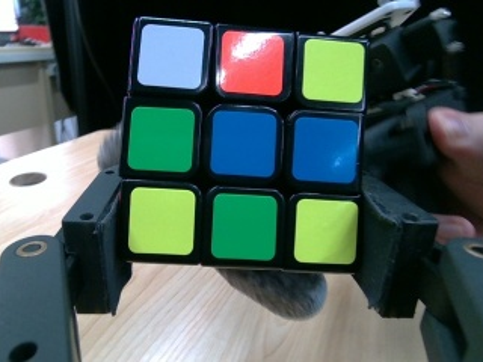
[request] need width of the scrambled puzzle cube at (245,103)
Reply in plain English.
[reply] Looks like 2.4 inches.
